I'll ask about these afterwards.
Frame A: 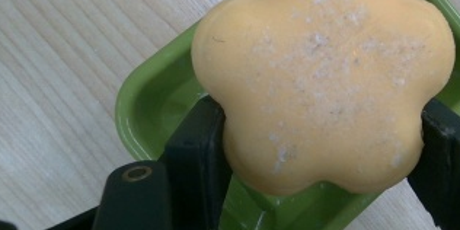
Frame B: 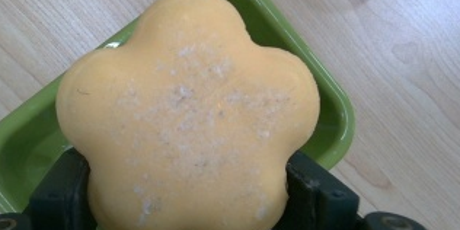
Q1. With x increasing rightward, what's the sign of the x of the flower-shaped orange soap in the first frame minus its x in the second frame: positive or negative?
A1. positive

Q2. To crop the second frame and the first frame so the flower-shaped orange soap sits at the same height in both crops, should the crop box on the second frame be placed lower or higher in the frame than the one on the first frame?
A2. lower

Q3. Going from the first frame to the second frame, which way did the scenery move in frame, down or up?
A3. down

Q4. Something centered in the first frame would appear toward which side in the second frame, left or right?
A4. left

